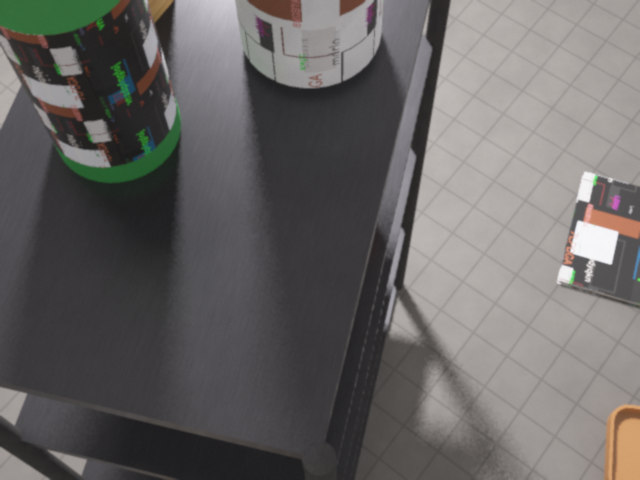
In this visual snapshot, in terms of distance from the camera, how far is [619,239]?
3.598 feet

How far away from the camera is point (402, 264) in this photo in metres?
1.014

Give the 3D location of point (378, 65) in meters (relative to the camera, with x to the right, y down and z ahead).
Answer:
(0.030, -0.091, 0.460)

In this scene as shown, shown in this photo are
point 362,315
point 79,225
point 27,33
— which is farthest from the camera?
point 362,315

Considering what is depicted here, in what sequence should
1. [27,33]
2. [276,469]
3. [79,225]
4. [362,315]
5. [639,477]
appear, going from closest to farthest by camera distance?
[27,33]
[79,225]
[276,469]
[362,315]
[639,477]

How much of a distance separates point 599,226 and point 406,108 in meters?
0.558

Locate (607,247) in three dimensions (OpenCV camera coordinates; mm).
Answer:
(354, 9, 1092)

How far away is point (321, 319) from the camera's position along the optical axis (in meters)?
0.400

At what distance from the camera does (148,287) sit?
0.408 meters

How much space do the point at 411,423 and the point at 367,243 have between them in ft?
2.089

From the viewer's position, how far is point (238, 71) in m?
0.460

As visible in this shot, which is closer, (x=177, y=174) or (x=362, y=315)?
(x=177, y=174)

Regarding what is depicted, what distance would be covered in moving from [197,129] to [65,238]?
84mm

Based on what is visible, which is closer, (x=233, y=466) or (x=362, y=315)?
(x=233, y=466)

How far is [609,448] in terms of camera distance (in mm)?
978

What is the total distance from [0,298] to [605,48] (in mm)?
1035

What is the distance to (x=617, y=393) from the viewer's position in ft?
3.354

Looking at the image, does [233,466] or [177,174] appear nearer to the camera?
[177,174]

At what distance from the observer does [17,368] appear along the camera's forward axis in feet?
1.287

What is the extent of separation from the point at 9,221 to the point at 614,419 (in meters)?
0.785

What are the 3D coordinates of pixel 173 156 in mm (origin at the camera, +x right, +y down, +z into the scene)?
(-72, -41, 438)

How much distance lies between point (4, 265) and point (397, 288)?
70.8cm

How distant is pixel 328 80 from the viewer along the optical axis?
17.47 inches
